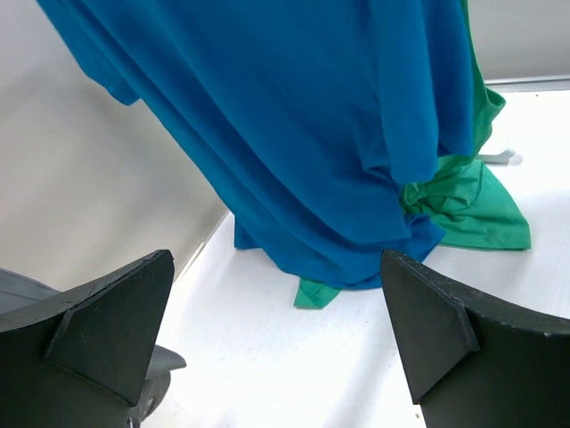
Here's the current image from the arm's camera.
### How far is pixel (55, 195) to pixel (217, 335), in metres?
0.338 m

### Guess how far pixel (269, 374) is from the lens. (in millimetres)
495 mm

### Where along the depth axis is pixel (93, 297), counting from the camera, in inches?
3.6 in

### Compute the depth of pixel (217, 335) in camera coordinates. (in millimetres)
576 mm

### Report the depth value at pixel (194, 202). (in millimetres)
744 mm

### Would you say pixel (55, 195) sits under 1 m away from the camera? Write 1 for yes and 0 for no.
1

